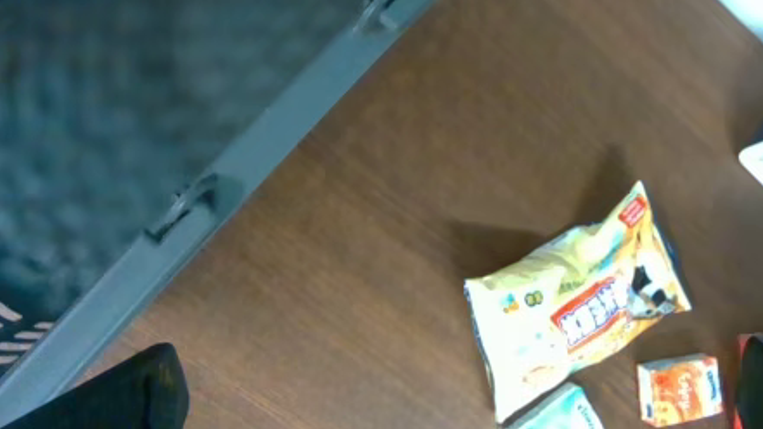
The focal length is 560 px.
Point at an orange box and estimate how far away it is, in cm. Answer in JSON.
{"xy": [680, 381], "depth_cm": 52.7}
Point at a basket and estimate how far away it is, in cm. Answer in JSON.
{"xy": [161, 2], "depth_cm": 42.4}
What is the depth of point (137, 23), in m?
0.417
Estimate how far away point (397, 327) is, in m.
0.473
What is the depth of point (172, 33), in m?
0.424
